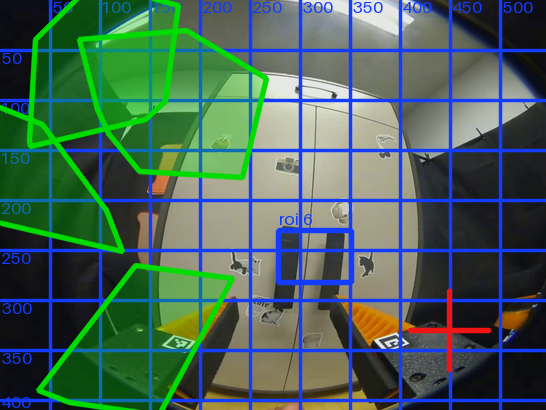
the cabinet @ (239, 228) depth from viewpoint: 8.5 inches.
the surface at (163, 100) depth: 54.6 inches.
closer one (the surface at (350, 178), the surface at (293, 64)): The surface at (350, 178).
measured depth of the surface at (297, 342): 7.0 inches.
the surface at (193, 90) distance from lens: 59.9 inches.
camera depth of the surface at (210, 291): 7.6 inches.
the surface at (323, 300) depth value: 7.1 inches.
